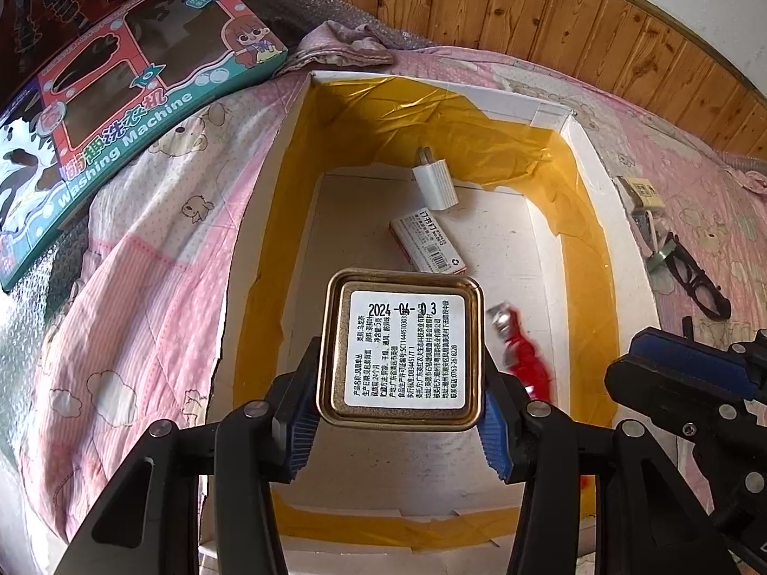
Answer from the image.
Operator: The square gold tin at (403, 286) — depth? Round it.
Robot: 10 centimetres
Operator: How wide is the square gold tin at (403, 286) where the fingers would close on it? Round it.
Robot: 5 centimetres
